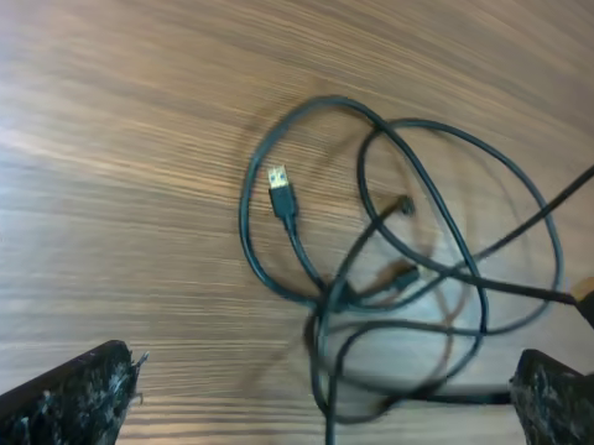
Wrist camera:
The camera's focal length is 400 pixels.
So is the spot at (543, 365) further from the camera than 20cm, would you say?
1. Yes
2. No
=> 2
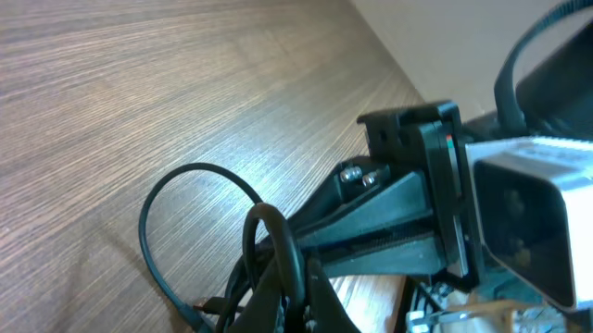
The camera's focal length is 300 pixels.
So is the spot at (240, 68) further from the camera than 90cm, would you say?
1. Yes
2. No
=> 2
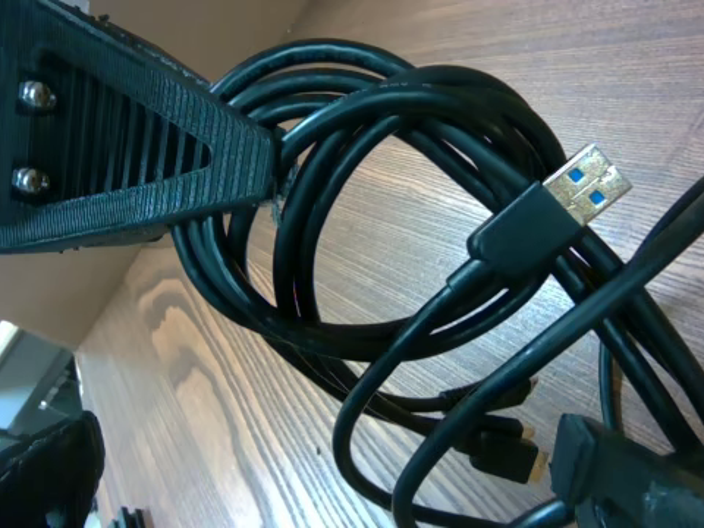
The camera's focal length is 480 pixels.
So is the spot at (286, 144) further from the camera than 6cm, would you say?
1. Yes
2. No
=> 1
